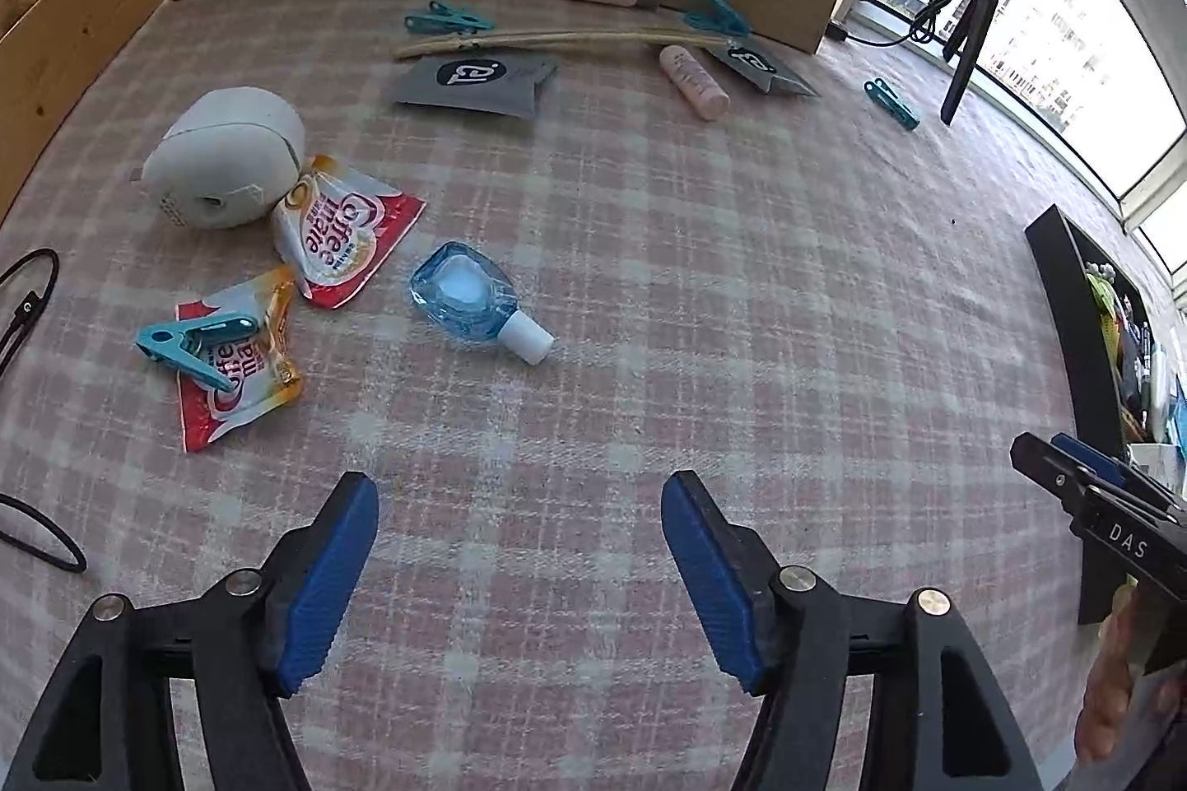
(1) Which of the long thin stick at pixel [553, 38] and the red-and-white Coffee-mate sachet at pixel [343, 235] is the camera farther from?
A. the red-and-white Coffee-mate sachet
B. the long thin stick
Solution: B
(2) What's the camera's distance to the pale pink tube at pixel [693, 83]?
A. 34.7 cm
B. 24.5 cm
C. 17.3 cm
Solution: B
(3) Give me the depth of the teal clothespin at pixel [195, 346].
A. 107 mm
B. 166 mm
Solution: B
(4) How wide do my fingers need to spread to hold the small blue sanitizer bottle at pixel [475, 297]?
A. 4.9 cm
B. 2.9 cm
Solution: B
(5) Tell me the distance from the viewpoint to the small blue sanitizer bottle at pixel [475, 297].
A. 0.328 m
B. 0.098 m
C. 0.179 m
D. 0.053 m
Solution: C
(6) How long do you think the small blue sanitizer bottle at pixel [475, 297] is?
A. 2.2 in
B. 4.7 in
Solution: A
